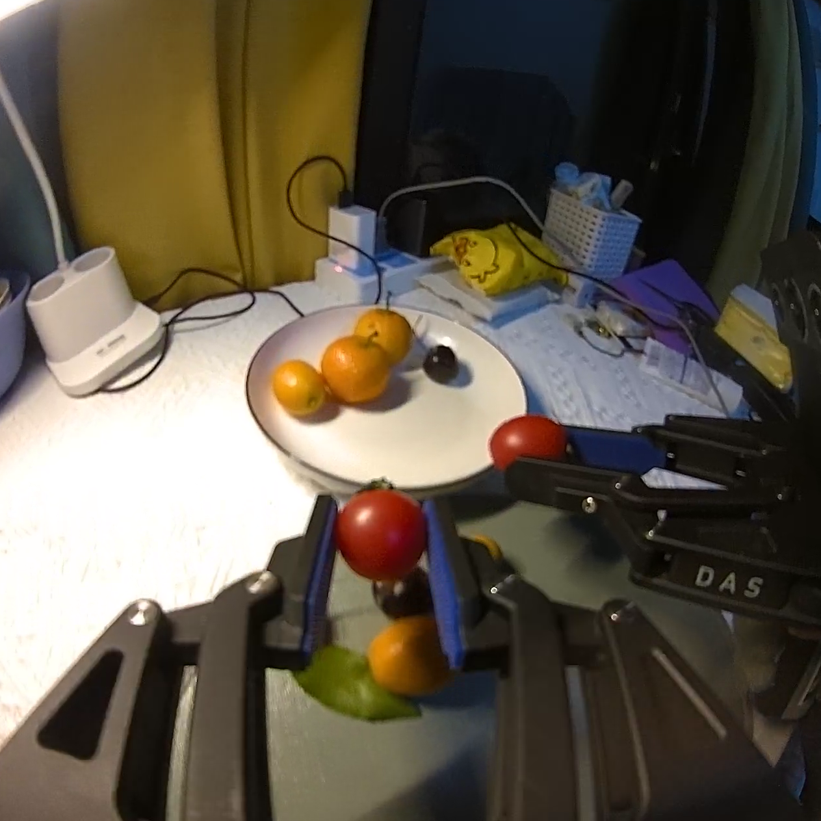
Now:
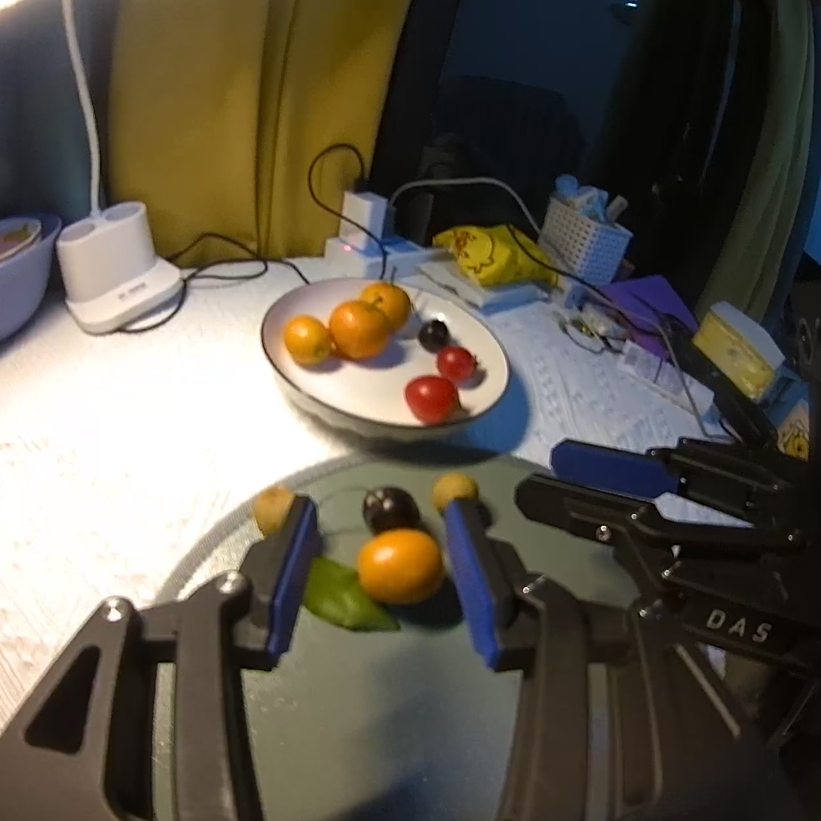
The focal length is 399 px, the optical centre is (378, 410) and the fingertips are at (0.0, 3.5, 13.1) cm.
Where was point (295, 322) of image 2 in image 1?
[283, 370]
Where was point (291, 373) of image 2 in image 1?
[282, 431]
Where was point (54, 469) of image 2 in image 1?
[46, 555]
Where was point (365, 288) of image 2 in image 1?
[359, 319]
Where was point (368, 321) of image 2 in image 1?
[363, 360]
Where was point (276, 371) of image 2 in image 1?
[264, 433]
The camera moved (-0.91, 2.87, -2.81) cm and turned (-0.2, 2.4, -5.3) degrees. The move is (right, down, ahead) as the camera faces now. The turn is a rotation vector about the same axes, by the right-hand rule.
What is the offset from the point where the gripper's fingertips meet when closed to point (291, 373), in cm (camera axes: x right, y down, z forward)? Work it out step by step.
Match in image 1: (282, 431)
Lens distortion: small
Corrected for the turn = (282, 431) rotated by (0.2, -2.4, 5.3) degrees = (263, 420)
Disparity in y = 420 − 373 = 47 px
Pixels from centre = 420 − 410 = 10 px
Depth = (focal length × move down − pixels from centre × move ahead) ÷ disparity = (399 × 2.87 − 10 × (-2.81)) ÷ 47 = (1145.13 − (-28.1)) ÷ 47 = 1173.23 ÷ 47 = 25.0 cm
Right of the camera = (x − centre x) × depth ÷ focal length = (291 − 378) × 25.0 ÷ 399 = -5.5 cm
Down from the camera = (y − centre y) × depth ÷ focal length = (373 − 410) × 25.0 ÷ 399 = -2.3 cm
Offset = (right, down, depth) − fingertips = (-5.5, -2.3, 25.0) − (0.0, 3.5, 13.1) = (-5.5, -5.8, 11.9) cm
Between the fingers? no
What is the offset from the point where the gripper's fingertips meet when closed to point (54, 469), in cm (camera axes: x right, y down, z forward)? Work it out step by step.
Match in image 1: (46, 555)
Lens distortion: too large to triangulate
Depth by eye ≈ 17.1 cm
Right of the camera ≈ -18.6 cm
Down from the camera ≈ 3.4 cm
Offset = (right, down, depth) − fingertips = (-18.6, 3.4, 17.1) − (0.0, 3.5, 13.1) = (-18.6, -0.1, 4.0) cm
Between the fingers? no
